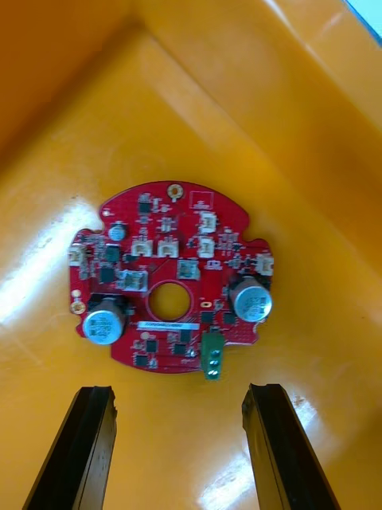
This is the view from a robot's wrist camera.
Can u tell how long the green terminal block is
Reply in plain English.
0.9 inches end to end.
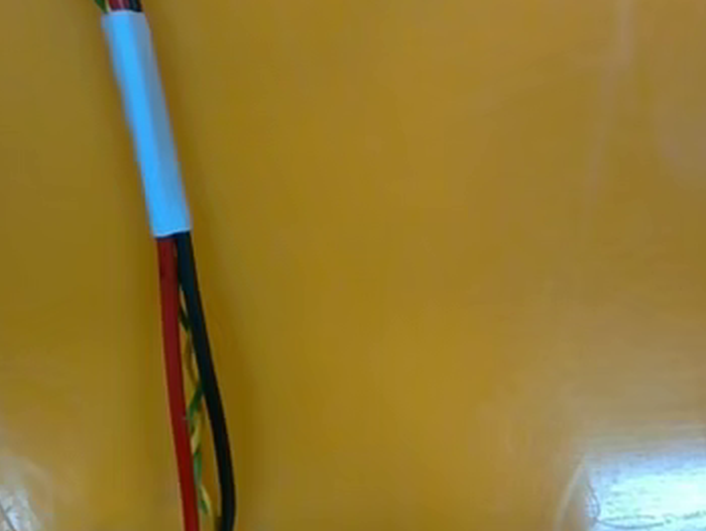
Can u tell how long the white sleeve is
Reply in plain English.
1.0 inches end to end.
